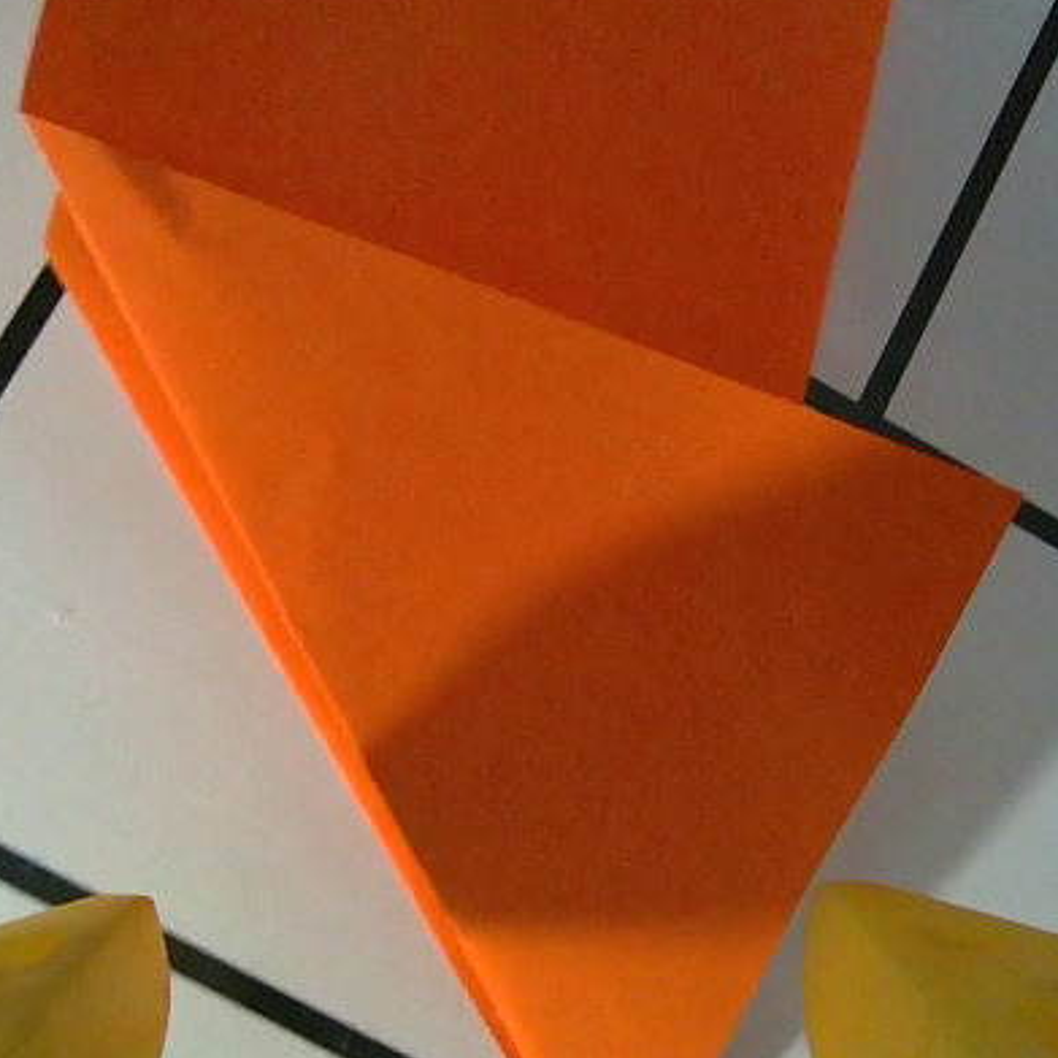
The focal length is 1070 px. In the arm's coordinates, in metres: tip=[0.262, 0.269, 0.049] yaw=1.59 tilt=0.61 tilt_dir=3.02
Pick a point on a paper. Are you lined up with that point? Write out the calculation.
Paper: at (566, 629)
Where the gripper would land if it went straight down: (455, 897)
Gap right in the image: about 0.012 m
Gap up in the image: about 0.030 m
Image right, in the arm's axes = (cos(yaw), sin(yaw)) = (cos(1.59), sin(1.59)) = (-0.019, 1.000)
Image up, in the arm's axes = (-sin(yaw), cos(yaw)) = (-1.000, -0.019)
Move = gap right * image right + gap up * image up = 0.012 * (-0.019, 1.000) + 0.030 * (-1.000, -0.019) = (-0.030, 0.011) m
New position = tip + move = (0.262, 0.269) + (-0.030, 0.011) = (0.232, 0.280) m
Length of the move = sqrt((-0.030)^2 + 0.011^2) = 0.032 m
Lined up (within 0.02 m)? 0.032 >= 0.02, so no
